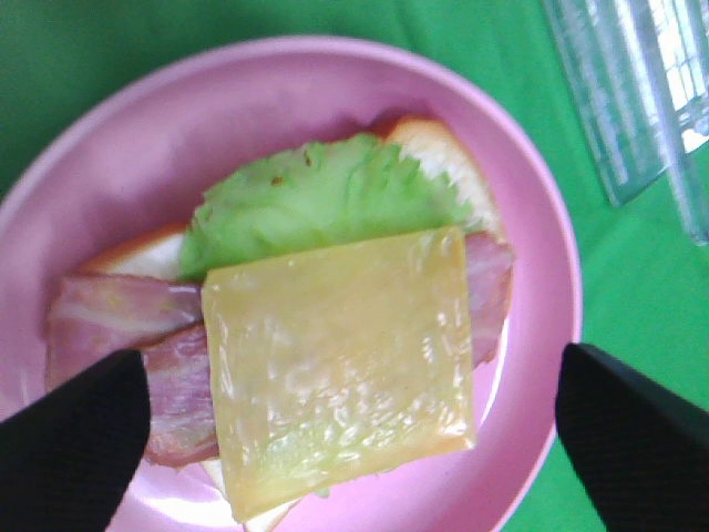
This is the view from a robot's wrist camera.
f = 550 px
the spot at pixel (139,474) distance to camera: 11 centimeters
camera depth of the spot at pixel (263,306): 16 centimeters
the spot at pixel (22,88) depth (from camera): 16 centimeters
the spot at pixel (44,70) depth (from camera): 16 centimeters
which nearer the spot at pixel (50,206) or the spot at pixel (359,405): the spot at pixel (50,206)
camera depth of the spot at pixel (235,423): 17 centimeters
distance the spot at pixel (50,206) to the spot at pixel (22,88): 4 centimeters
